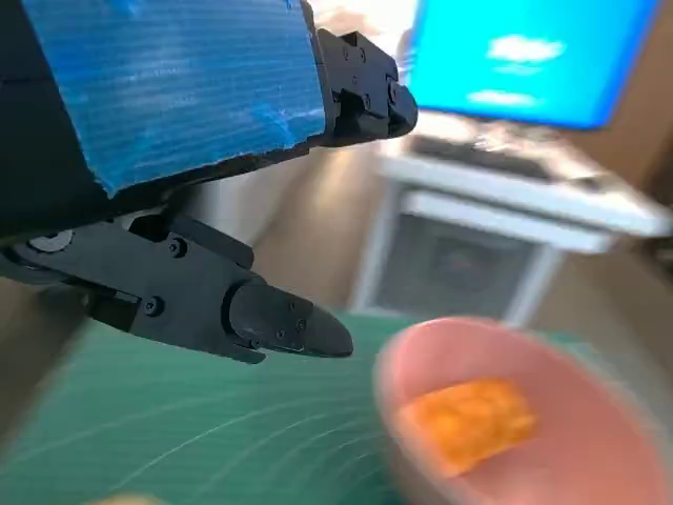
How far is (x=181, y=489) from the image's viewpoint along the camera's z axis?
283mm

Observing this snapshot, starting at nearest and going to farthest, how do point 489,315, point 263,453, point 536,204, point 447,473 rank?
point 447,473, point 263,453, point 536,204, point 489,315

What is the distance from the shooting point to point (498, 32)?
0.991 meters

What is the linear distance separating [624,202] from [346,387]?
3.422 ft

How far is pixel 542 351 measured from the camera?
36.0 cm

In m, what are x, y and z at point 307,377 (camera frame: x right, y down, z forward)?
(-0.027, 0.118, 0.399)

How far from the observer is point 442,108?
3.608 feet

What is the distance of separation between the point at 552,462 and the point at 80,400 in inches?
14.86

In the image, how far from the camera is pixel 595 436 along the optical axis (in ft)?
1.007

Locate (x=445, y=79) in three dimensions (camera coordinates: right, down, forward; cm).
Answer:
(28.4, -45.3, 105.9)

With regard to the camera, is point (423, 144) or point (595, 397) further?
point (423, 144)

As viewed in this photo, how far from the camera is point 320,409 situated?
1.207 ft

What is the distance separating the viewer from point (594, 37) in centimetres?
96.9

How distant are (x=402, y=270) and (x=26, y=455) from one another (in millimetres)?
1259

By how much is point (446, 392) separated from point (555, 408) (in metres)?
0.102

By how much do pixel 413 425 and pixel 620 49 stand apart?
110.8 centimetres

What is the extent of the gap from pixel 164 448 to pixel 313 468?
0.372ft

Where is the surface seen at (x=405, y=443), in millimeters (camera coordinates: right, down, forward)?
(42, 113, 247)

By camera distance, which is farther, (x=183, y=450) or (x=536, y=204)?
(x=536, y=204)

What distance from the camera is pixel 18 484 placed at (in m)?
0.265

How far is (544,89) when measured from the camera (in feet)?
3.416

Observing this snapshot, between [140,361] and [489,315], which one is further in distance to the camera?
[489,315]

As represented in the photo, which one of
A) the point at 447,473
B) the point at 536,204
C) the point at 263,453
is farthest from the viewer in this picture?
the point at 536,204
